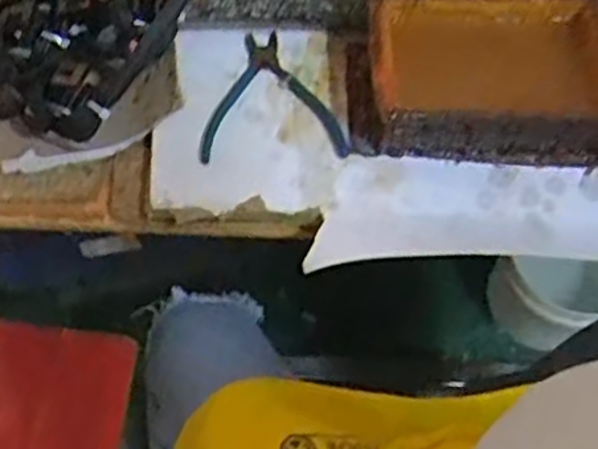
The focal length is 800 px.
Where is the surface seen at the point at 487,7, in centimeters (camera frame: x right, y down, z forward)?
(16.6, -19.2, 72.3)

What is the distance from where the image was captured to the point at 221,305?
808 mm

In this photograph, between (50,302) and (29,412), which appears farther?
(50,302)

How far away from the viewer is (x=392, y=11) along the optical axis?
723 millimetres

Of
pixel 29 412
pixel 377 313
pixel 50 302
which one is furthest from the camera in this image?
pixel 377 313

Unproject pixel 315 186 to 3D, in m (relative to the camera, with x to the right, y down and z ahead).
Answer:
(0.013, -0.033, 0.691)

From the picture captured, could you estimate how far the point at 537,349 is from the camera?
1571 millimetres

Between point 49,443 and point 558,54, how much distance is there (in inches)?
22.18

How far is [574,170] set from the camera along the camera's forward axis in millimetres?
719

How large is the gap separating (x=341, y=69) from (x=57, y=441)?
407 millimetres

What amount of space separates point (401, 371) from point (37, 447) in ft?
2.660

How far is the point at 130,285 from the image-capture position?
140.4 cm

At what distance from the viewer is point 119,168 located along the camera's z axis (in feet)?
2.324

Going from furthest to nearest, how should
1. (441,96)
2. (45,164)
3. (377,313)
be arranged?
(377,313) → (441,96) → (45,164)

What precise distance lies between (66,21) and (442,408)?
484mm

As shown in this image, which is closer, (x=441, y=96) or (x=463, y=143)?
(x=463, y=143)

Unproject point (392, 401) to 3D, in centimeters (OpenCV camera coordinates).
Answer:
(8.2, 15.8, 74.0)

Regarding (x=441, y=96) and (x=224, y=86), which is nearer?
(x=224, y=86)

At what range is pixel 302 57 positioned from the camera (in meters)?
0.756

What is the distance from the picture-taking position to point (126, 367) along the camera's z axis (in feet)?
2.251

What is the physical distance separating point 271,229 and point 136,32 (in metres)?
0.216

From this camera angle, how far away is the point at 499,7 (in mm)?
720

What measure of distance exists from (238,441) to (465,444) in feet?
0.579
